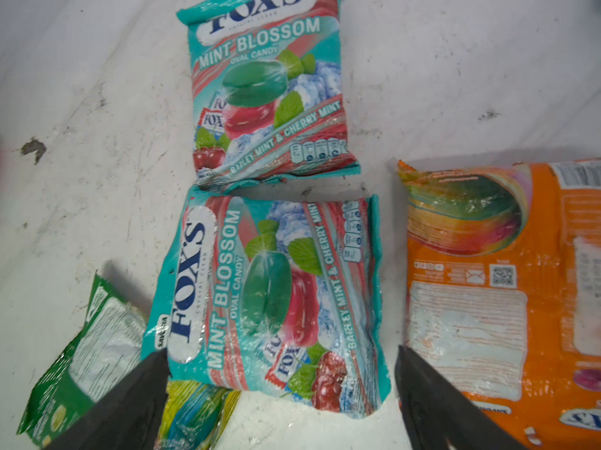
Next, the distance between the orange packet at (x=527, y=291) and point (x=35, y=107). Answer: about 0.437 meters
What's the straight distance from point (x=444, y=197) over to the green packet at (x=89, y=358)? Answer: about 0.269 meters
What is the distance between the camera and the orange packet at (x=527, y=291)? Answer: about 0.150 meters
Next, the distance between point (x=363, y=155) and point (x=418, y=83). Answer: about 0.064 meters
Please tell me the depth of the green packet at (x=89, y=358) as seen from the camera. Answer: about 0.177 meters
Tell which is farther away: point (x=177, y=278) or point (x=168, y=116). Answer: point (x=168, y=116)
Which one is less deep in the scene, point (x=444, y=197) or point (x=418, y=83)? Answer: point (x=444, y=197)
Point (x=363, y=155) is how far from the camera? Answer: about 0.199 meters
